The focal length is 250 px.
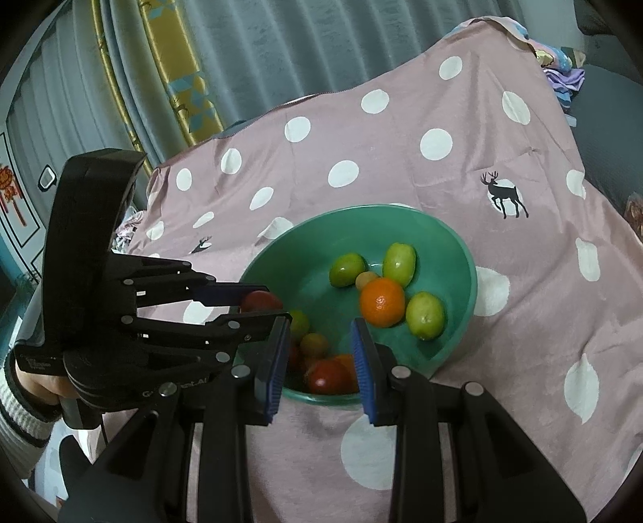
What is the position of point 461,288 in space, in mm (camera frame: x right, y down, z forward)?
(108, 20, 170)

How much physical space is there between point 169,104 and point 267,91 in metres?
0.522

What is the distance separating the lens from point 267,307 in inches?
6.48

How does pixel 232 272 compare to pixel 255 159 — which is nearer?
pixel 232 272

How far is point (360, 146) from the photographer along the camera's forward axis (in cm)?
48.2

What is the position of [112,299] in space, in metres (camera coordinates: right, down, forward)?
(-0.117, 0.020, 0.098)

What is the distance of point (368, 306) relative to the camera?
216mm

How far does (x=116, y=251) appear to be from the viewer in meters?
0.710

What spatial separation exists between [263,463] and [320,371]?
0.338 ft

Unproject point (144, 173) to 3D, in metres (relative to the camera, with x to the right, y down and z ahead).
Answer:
(-1.016, -0.506, 1.065)

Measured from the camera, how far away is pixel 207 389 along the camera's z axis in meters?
0.070

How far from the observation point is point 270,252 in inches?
10.13

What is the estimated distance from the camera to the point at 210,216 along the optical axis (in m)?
0.626

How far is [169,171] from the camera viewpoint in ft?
2.147

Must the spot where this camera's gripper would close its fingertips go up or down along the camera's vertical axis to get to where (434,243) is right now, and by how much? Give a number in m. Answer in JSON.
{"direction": "up", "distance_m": 0.054}

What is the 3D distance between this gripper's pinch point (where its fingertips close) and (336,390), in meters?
0.052

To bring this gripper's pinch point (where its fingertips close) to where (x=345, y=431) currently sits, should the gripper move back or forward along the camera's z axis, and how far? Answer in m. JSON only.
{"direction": "forward", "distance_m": 0.031}

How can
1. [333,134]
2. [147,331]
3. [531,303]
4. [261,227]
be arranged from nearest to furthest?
1. [147,331]
2. [531,303]
3. [261,227]
4. [333,134]

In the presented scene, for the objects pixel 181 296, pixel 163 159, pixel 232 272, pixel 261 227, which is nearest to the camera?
pixel 181 296

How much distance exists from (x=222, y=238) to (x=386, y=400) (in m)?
0.496

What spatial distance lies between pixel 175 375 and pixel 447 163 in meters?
0.468

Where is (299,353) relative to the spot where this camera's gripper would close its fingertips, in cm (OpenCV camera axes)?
(-2.3, 4.6, 8.4)

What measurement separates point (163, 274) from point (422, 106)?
0.523 metres

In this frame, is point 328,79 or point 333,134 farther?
point 328,79

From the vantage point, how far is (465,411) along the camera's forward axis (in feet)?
0.183

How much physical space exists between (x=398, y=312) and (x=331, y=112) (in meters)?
0.504
